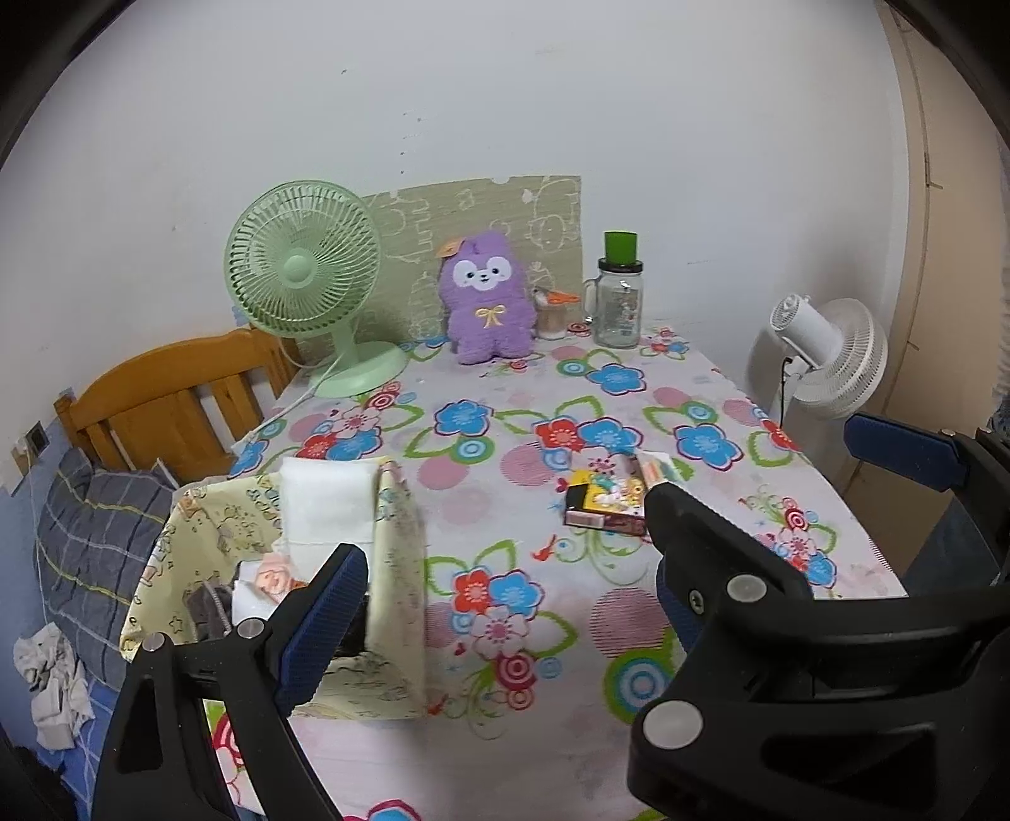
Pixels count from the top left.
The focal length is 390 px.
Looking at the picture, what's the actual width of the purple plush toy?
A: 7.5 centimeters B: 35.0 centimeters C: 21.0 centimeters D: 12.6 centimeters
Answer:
D
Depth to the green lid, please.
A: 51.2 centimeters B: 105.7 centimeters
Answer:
A
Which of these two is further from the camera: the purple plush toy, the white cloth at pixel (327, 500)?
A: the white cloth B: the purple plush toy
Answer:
B
